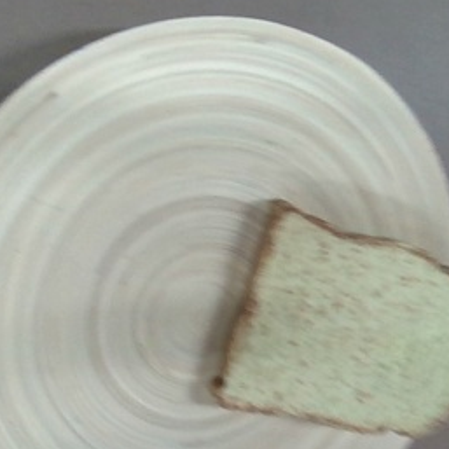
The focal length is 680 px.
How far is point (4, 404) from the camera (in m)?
0.336
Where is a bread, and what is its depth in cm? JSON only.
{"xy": [360, 336], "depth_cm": 38.5}
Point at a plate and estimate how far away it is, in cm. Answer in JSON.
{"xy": [91, 227], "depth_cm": 33.8}
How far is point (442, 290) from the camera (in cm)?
38.4
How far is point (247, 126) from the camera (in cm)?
34.6
